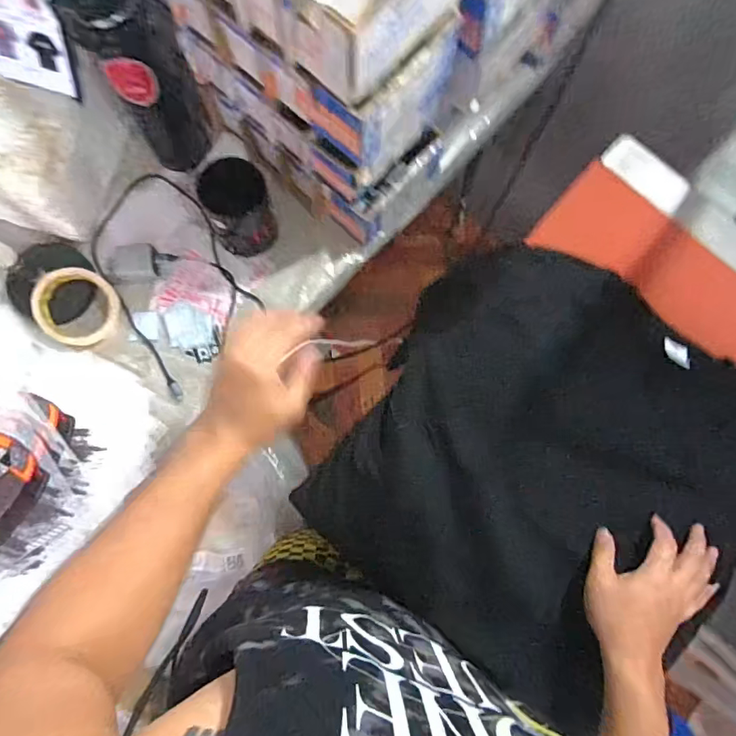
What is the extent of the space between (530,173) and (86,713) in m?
0.980

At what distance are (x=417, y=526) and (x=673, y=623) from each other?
0.867 ft

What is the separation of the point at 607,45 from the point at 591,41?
24 mm

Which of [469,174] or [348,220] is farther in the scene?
[469,174]

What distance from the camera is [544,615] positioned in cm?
49.5

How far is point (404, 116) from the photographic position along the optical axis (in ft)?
1.908

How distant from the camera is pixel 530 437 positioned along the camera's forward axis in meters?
0.550

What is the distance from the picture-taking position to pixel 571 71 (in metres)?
0.830

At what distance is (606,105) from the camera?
836mm

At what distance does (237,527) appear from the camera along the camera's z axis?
105.6cm

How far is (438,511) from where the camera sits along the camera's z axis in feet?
1.742

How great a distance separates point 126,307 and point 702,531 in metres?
0.772

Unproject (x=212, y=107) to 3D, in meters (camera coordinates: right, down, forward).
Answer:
(-0.207, -0.350, 0.754)

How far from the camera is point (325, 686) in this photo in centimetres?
23.8

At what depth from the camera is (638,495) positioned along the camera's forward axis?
51.7 centimetres

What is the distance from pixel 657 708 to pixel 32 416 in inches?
30.57

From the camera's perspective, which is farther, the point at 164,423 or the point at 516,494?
the point at 164,423

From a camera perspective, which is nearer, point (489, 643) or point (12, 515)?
point (489, 643)

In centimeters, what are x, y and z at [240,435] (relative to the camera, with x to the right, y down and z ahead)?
(-11.1, 6.4, 45.3)

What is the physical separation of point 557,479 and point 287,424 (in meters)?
0.304

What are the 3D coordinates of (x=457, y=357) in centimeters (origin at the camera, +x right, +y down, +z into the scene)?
(10.4, -0.8, 55.9)

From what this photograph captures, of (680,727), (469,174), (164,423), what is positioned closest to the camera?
(680,727)

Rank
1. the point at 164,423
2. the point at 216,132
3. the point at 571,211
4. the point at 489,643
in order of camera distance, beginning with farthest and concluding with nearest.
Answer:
the point at 216,132, the point at 164,423, the point at 571,211, the point at 489,643
